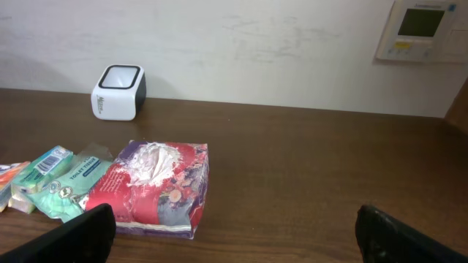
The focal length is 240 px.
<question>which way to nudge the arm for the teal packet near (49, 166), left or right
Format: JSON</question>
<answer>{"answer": "left"}</answer>
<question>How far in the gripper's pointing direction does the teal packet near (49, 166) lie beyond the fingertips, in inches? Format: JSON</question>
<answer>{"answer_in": 7.0}</answer>
